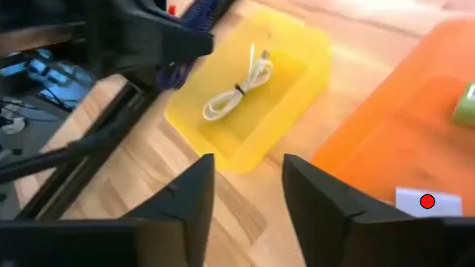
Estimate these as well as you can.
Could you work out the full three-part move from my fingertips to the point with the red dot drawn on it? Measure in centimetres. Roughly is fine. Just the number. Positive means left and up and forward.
(-15, -7, +7)

